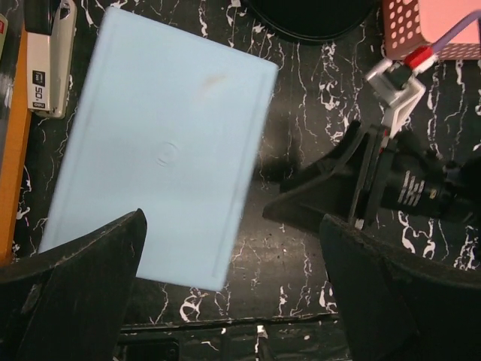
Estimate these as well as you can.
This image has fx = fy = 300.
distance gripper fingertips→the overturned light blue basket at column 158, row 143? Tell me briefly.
The gap is 18.7 cm.
